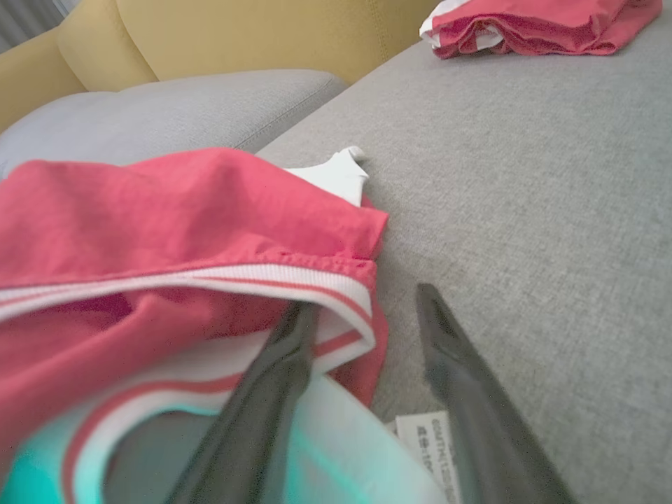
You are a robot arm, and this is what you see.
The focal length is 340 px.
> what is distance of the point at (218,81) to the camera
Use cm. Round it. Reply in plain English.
The distance between the lens and the point at (218,81) is 76 cm.
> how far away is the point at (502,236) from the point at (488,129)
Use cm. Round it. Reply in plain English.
The actual distance between the point at (488,129) and the point at (502,236) is close to 10 cm.
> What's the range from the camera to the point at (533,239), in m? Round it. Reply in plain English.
Relative to the camera, the point at (533,239) sits at a depth of 0.14 m.
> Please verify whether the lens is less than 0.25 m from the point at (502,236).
Yes.
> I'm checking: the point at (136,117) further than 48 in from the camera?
No.
